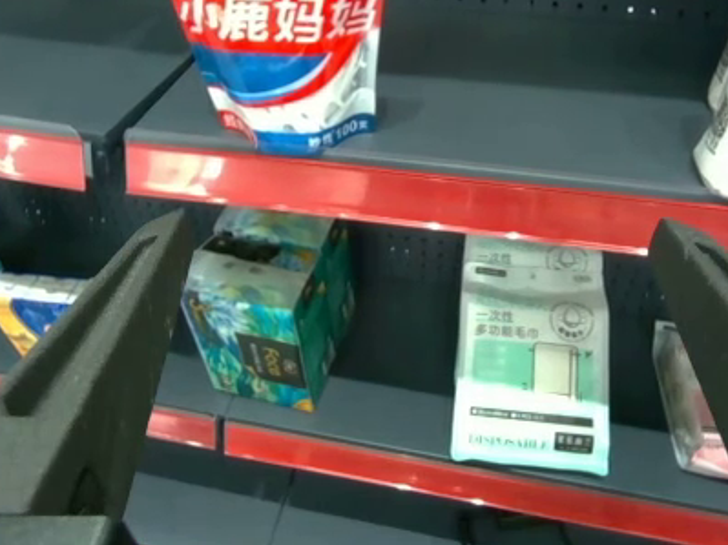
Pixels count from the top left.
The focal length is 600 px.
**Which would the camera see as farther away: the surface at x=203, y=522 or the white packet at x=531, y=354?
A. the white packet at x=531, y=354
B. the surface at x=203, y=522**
B.

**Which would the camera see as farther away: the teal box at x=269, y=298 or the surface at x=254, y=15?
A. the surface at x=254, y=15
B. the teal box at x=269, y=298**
B.

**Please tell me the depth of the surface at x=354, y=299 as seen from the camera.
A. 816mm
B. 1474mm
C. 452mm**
A.

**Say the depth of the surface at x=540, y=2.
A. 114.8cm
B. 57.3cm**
B.

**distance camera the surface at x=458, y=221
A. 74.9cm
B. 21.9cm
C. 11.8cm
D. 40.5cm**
D.

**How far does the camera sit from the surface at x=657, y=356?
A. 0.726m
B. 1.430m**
A.

